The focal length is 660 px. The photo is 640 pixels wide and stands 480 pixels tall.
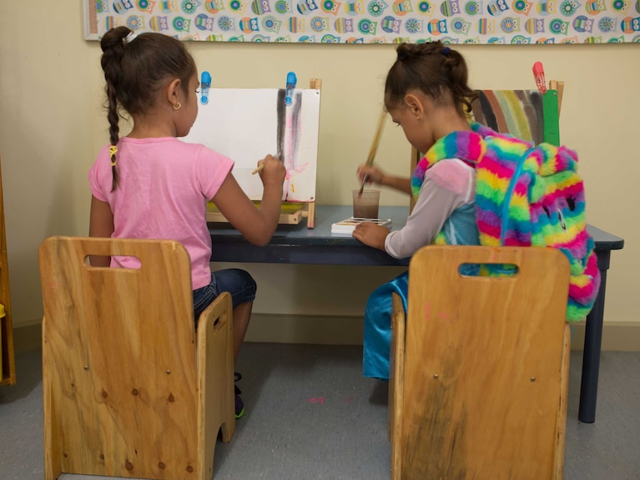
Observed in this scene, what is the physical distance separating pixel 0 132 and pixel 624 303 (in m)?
2.46

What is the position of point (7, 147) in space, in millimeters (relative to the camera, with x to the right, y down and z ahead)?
(-1136, -336, 2396)

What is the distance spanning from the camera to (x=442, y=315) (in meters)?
1.48

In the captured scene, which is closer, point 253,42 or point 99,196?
point 99,196

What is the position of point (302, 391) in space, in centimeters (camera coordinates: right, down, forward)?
(-6, 51, 224)

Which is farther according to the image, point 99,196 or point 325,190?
point 325,190

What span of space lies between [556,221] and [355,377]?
1073 mm

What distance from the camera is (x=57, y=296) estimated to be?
1.54m

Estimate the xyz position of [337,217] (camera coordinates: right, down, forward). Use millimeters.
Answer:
(58, -75, 2202)

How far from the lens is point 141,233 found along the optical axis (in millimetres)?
1608

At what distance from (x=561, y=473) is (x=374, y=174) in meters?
1.00

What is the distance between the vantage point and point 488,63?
8.04 ft

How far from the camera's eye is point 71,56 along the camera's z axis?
2.47 meters

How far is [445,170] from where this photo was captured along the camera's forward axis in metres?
1.56

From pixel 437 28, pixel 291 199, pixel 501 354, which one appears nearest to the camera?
pixel 501 354

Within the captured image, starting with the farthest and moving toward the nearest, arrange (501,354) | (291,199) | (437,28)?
(437,28) > (291,199) > (501,354)

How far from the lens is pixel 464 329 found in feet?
4.89

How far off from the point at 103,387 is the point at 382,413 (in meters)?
0.89

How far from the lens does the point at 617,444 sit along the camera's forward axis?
1.90m

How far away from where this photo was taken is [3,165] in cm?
240

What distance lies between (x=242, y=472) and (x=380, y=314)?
1.82 feet

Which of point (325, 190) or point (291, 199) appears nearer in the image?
point (291, 199)

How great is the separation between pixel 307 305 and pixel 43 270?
52.5 inches
